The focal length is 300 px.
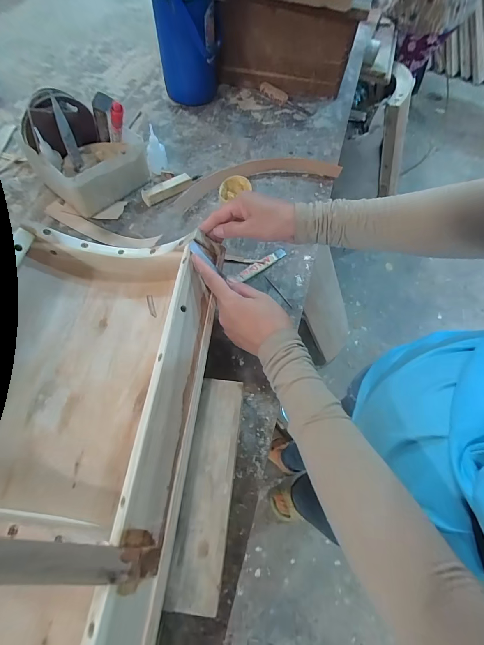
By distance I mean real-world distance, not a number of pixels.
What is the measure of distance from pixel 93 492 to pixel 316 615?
1.003m

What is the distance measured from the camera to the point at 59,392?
1.265 feet

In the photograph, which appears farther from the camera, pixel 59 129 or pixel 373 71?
pixel 373 71

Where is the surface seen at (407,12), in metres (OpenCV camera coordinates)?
(0.616, -1.156, 1.113)

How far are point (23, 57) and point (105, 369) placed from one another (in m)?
0.939

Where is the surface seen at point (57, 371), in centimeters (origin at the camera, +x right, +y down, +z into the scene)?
(-24.5, 6.4, 39.6)

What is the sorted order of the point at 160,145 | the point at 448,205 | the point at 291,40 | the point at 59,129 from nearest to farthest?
the point at 448,205 → the point at 59,129 → the point at 160,145 → the point at 291,40

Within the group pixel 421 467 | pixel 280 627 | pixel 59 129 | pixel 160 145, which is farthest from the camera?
pixel 280 627

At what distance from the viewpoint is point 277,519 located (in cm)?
103.4

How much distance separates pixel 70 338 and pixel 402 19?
5.288 feet

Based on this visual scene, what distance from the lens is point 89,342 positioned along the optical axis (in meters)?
0.418

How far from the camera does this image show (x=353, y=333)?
4.532ft

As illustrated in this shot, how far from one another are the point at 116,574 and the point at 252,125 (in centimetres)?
80.0

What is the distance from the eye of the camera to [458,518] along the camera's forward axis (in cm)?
23.1

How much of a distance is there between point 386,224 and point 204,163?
1.432 feet

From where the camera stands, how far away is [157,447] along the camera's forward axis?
11.01 inches

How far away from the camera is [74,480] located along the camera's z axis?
337mm

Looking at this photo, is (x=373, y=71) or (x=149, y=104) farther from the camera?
(x=373, y=71)

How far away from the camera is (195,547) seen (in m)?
0.277

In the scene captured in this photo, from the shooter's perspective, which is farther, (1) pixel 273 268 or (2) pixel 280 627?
(2) pixel 280 627

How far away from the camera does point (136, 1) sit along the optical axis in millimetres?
953

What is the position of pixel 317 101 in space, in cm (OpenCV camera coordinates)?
(18.5, -54.3, 73.3)

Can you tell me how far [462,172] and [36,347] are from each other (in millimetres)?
2530
